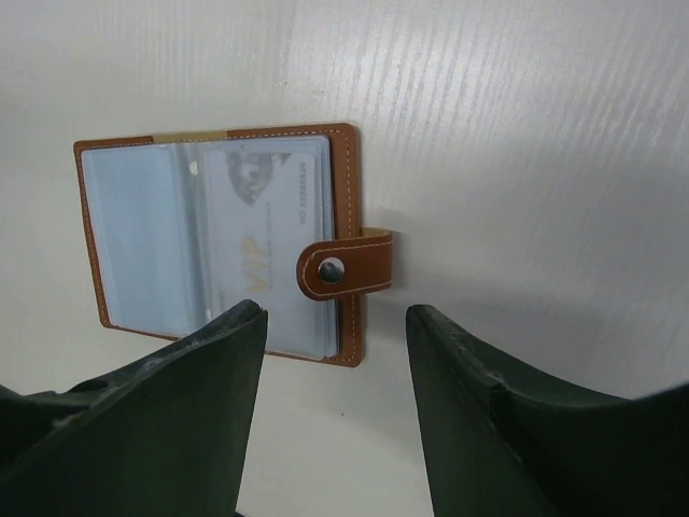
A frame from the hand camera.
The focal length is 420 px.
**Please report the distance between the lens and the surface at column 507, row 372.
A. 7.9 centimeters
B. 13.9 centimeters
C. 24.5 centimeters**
A.

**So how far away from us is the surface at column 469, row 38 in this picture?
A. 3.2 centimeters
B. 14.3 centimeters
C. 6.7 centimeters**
B.

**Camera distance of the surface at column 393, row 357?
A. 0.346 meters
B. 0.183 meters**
B.

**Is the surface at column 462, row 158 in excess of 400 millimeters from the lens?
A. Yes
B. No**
B.

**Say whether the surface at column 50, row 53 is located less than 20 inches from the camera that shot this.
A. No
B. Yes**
B.

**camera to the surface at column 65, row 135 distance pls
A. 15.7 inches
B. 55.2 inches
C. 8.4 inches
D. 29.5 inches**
C.

